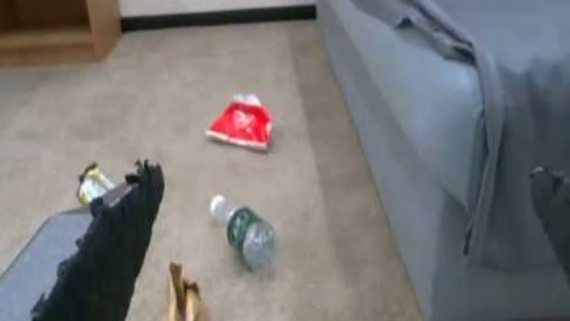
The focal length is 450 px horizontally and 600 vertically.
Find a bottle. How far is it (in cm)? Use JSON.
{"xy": [249, 233], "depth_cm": 71.4}
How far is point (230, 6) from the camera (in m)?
1.85
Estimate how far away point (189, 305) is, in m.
0.61
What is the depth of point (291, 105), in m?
1.24
